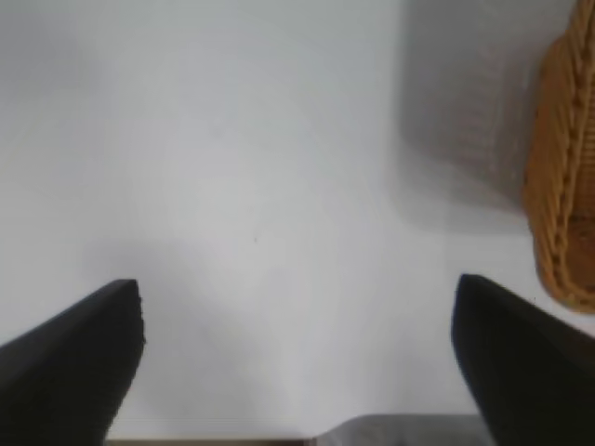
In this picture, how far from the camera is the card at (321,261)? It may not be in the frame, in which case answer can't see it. can't see it
I'd like the distance from the camera to the basket at (567,177). It may not be in the frame, in which case answer can't see it. 10.3 inches
